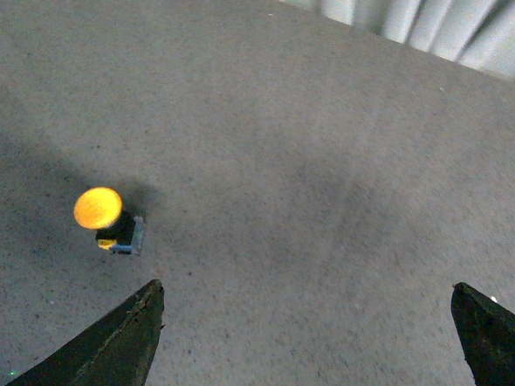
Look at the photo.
[request] To center the gripper on the yellow button located at (98, 209), go left or right?
[reply] left
[request] Along the tool's pointing axis, how far past the tip is the yellow button located at (98, 209)? Roughly is fine.
[reply] around 18 centimeters
